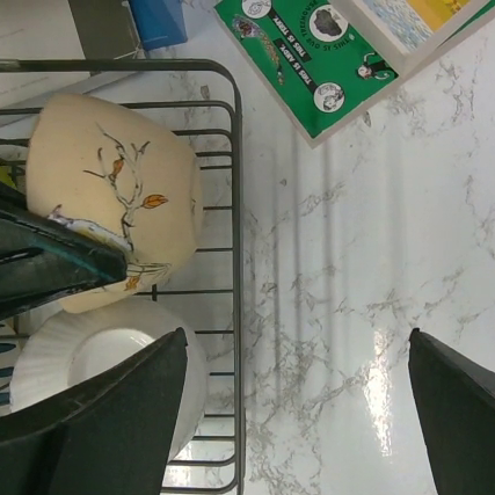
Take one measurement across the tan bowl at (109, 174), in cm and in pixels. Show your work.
True size: about 9.7 cm
Edge pixels: (82, 97), (147, 288)
Size in the image = sqrt((147 - 82)^2 + (288 - 97)^2) = 202 px
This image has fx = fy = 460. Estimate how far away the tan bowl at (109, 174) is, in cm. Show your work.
Distance = focal length * true size / size in the image = 460 * 9.7 / 202 = 22.1 cm
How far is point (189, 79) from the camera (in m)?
0.36
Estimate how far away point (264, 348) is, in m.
0.35
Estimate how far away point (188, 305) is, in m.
0.35
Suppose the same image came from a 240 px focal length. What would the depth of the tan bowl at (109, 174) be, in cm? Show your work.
Distance = focal length * true size / size in the image = 240 * 9.7 / 202 = 11.5 cm
